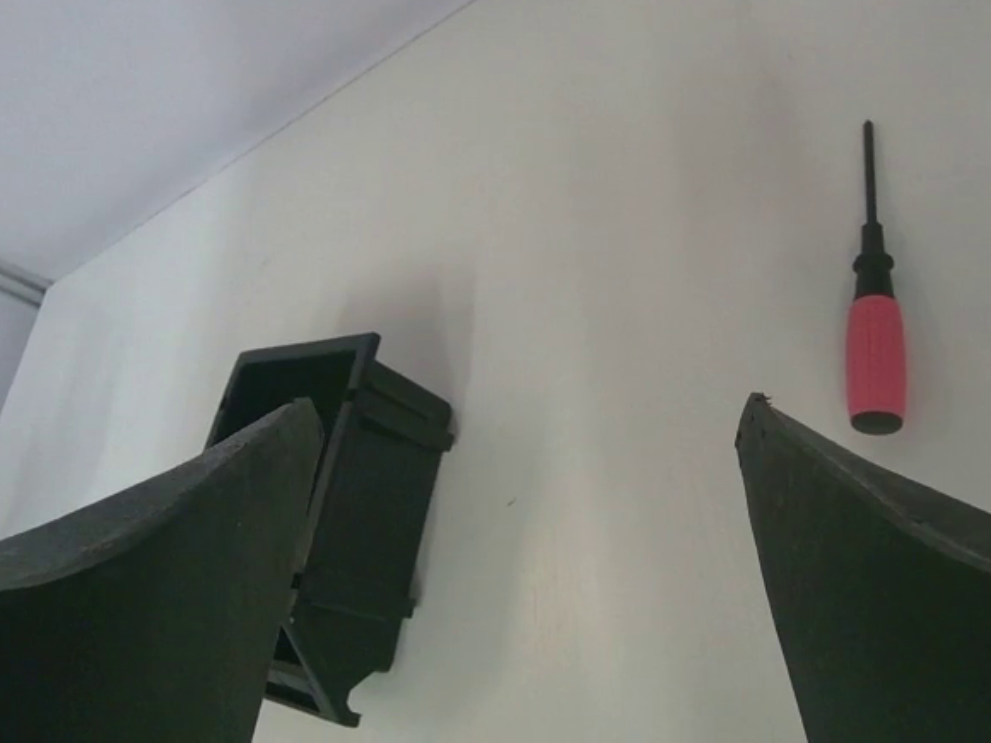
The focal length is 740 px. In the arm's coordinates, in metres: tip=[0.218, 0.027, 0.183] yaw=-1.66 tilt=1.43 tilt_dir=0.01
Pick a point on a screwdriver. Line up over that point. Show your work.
Screwdriver: at (873, 320)
Where the gripper would land: (787, 564)
Error right in the image ≈ 0.051 m
Error up in the image ≈ 0.084 m
Image right, in the arm's axes = (cos(yaw), sin(yaw)) = (cos(-1.66), sin(-1.66)) = (-0.089, -0.996)
Image up, in the arm's axes = (-sin(yaw), cos(yaw)) = (0.996, -0.089)
Move = error right * image right + error up * image up = 0.051 * (-0.089, -0.996) + 0.084 * (0.996, -0.089) = (0.079, -0.058) m
Target = tip + move = (0.218, 0.027) + (0.079, -0.058) = (0.297, -0.031) m
Distance to move = sqrt(0.079^2 + (-0.058)^2) = 0.098 m
Lined up to begin with (within 0.02 m)? 0.098 >= 0.02, so no
